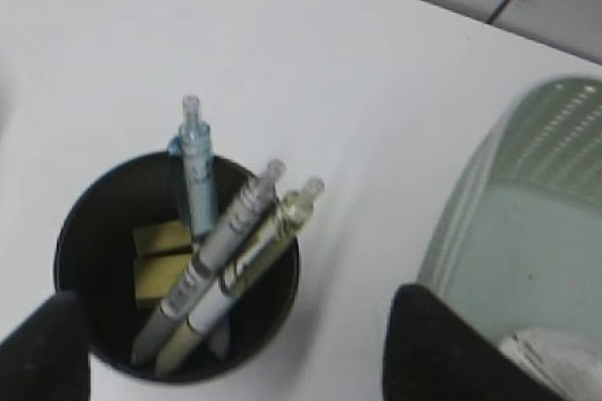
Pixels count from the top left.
**Question:** Going 30 centimeters along the direction the fingers point: short of the yellow eraser at <155, 272> still?
**Answer:** No.

**Question:** how much to nudge the hand left or right for the yellow eraser at <155, 272>
Report lengths in cm. Number only. Count right as positive.
**Answer:** -2.8

**Question:** How far is the pen at <275, 234> beyond where the jaws currently end, along the gripper axis? Report lengths in cm. Number only.
**Answer:** 6.0

